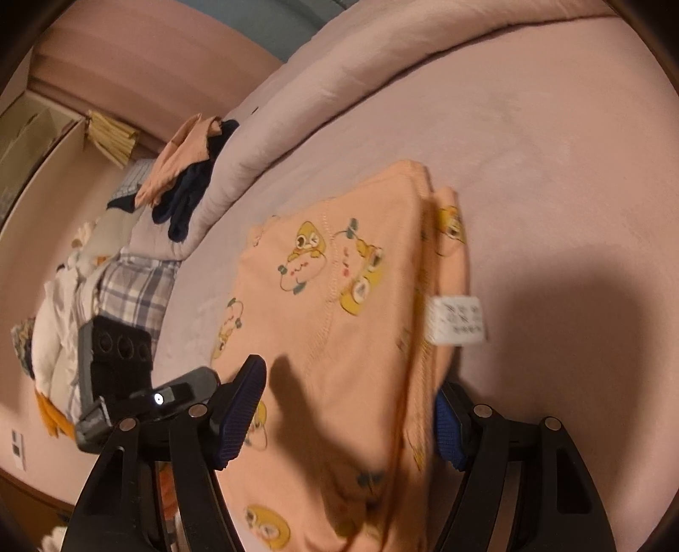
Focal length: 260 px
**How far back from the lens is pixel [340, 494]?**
7.1 centimetres

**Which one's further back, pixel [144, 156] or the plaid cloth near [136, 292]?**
pixel [144, 156]

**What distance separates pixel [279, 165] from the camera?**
34.6 centimetres

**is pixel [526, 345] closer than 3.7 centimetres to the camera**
no

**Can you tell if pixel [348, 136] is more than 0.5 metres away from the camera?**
no

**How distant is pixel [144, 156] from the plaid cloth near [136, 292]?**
98.7 centimetres

